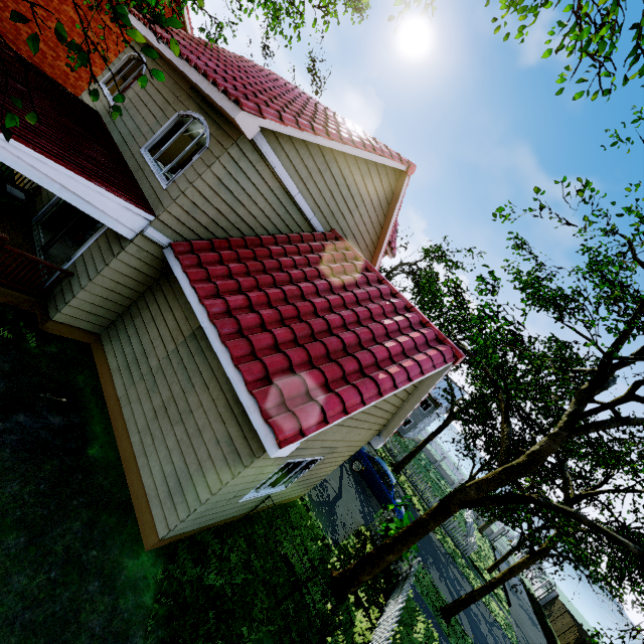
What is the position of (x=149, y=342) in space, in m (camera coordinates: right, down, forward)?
(-3.85, 0.46, 7.18)

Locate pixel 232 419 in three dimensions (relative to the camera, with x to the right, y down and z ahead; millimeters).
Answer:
(-1583, 1726, 5723)

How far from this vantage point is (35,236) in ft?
27.8

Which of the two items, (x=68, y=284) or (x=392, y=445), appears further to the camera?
(x=392, y=445)

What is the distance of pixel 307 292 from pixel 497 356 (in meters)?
4.52

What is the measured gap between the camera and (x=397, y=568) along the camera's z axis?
12.8 m

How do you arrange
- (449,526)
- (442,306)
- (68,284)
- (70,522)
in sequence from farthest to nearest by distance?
(449,526)
(442,306)
(68,284)
(70,522)

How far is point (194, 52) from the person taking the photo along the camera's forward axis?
8117mm

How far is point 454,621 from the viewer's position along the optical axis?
14.3 metres

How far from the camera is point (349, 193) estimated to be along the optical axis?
9273 mm

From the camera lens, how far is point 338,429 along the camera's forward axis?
707cm

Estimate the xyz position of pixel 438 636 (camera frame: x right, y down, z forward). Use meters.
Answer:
(4.22, 11.42, 11.70)

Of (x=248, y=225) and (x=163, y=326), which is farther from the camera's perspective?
(x=248, y=225)

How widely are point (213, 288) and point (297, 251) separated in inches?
108

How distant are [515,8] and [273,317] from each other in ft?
29.3

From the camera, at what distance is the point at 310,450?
6.93m

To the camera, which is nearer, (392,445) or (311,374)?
(311,374)

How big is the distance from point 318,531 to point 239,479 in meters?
6.45

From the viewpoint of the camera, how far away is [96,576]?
4.74 metres

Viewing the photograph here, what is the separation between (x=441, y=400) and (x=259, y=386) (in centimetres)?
3612

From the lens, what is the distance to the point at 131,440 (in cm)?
645

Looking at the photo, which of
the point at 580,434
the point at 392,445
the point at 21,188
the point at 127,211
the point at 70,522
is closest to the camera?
the point at 70,522

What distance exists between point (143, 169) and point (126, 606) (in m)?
8.36
